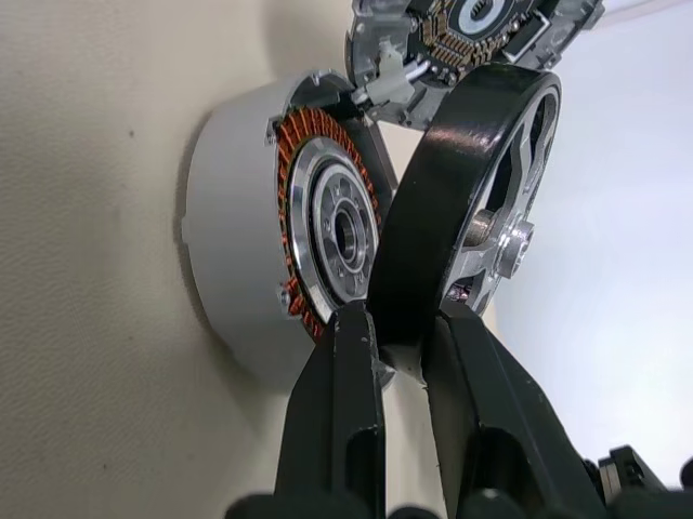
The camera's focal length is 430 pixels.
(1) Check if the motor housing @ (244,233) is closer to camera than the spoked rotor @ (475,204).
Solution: no
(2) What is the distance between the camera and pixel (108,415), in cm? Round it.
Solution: 9 centimeters or so.
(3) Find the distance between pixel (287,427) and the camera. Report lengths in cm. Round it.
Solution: Depth: 6 centimeters.
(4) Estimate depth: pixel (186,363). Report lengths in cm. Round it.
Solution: 11 centimeters or so.
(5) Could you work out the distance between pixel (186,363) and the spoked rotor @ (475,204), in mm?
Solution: Just about 80 millimeters.
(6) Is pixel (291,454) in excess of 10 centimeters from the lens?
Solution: no
